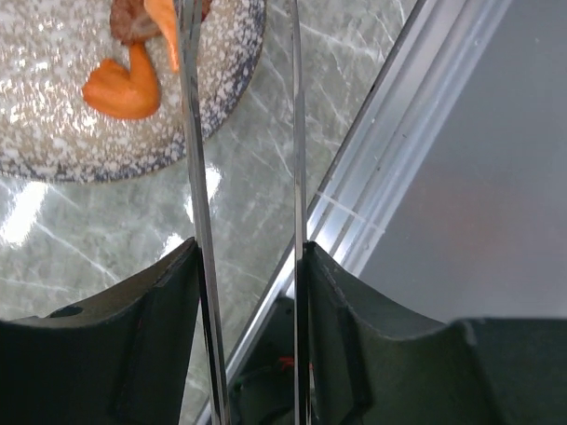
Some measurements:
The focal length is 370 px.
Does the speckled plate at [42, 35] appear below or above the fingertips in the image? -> above
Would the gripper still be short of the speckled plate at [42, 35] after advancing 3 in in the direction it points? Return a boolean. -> true
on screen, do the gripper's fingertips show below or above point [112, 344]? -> above
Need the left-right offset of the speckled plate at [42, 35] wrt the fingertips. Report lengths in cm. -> left by 15.3 cm
